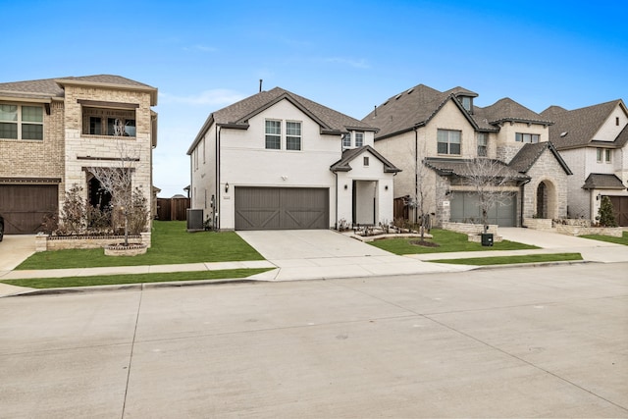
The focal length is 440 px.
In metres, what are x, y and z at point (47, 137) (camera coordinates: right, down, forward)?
(-13.29, -3.57, 22.19)

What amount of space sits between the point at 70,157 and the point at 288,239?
1116cm

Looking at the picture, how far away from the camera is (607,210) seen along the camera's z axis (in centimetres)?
2820

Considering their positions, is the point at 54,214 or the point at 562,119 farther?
the point at 562,119

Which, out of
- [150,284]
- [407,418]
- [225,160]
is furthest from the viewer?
[225,160]

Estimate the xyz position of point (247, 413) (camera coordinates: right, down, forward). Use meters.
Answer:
(-0.63, 1.95, 4.25)

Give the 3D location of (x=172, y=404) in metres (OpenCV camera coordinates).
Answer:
(-1.42, 1.95, 4.44)

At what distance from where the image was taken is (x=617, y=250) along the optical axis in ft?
68.3

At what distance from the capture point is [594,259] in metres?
17.3

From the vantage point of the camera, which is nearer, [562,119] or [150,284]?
[150,284]

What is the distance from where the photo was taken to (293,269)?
1423cm

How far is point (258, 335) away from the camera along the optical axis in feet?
22.7

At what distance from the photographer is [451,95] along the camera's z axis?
3064cm

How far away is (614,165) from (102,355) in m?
39.7

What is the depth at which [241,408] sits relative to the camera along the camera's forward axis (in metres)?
4.36

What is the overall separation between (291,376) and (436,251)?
14828mm

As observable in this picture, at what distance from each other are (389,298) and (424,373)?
14.8 feet

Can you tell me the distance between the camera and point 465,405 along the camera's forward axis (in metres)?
4.39

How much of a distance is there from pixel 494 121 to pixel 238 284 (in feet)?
88.0

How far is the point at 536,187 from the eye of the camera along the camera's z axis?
30.9 meters

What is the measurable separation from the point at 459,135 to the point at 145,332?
1116 inches

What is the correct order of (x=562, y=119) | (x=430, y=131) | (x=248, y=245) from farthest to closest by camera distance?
1. (x=562, y=119)
2. (x=430, y=131)
3. (x=248, y=245)

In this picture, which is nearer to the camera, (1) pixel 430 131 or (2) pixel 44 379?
(2) pixel 44 379
